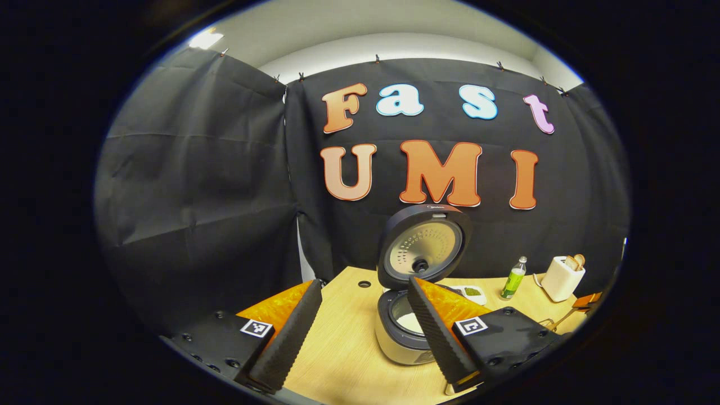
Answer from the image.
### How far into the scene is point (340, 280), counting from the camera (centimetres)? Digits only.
74.1

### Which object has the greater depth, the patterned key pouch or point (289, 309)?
Not found

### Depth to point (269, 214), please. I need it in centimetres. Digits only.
84.4

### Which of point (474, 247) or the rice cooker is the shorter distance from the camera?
rice cooker

